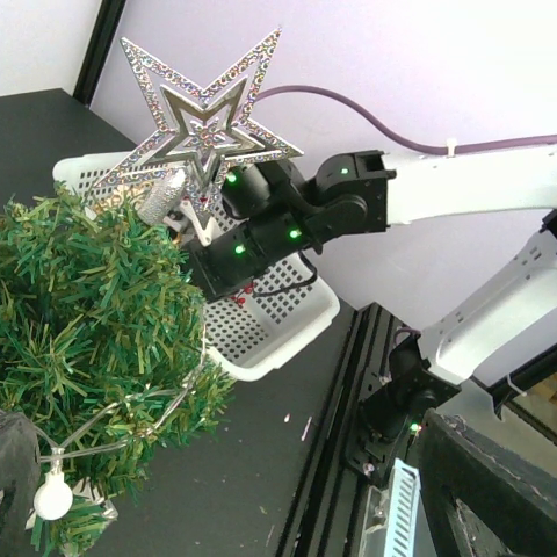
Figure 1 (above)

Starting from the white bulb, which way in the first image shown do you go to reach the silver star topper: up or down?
up
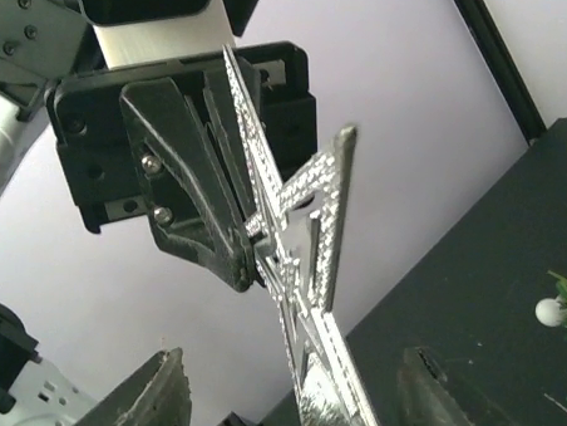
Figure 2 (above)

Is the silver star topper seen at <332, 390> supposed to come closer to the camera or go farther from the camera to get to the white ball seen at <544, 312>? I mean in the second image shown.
farther
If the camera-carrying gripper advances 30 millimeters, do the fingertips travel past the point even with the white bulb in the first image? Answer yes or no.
no
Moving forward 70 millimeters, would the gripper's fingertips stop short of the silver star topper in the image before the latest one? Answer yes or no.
yes
